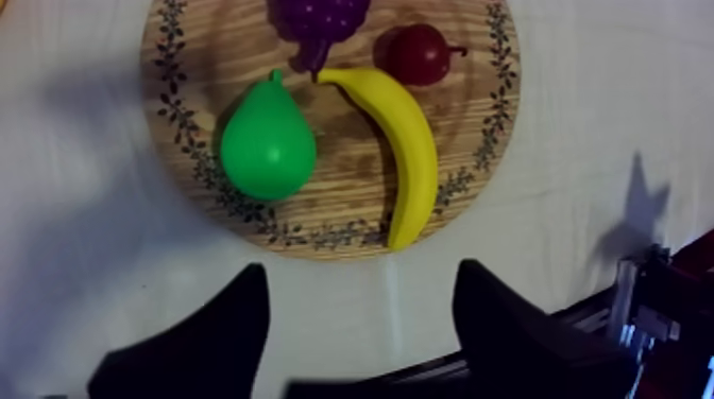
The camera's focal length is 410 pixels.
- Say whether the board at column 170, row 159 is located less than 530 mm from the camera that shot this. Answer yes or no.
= yes
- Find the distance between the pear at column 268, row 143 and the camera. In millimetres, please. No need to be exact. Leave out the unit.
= 270
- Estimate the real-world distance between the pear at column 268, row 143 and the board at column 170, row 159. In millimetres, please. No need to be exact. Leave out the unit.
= 91
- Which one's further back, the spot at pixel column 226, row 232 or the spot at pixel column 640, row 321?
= spot at pixel column 640, row 321
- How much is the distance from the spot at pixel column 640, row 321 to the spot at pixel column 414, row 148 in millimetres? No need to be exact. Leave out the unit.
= 417
